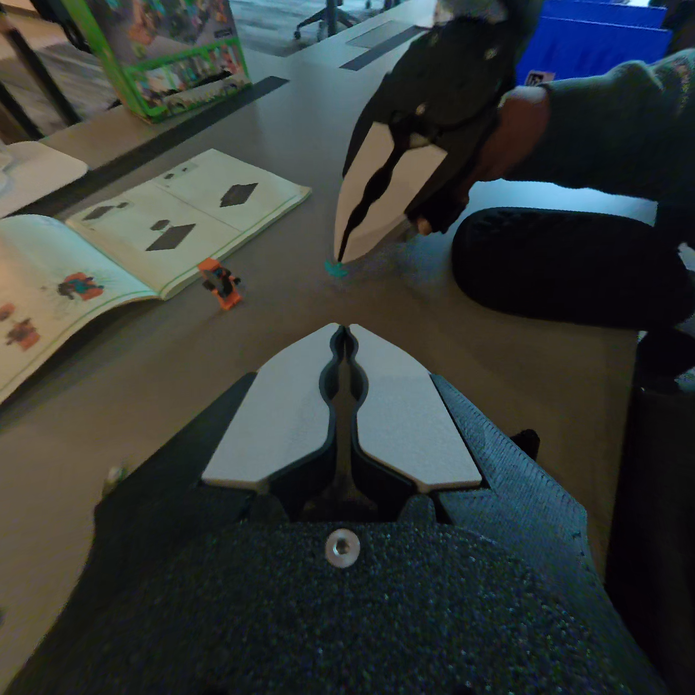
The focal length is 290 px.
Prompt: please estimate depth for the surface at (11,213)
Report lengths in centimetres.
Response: 32.9cm.

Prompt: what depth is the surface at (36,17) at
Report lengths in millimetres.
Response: 3296mm.

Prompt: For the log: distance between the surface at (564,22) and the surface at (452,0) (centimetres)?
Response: 46.3cm.

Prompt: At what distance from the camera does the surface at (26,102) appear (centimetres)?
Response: 224.7cm.

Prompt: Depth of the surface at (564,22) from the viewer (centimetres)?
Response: 41.7cm.

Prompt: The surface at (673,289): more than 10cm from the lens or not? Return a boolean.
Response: True

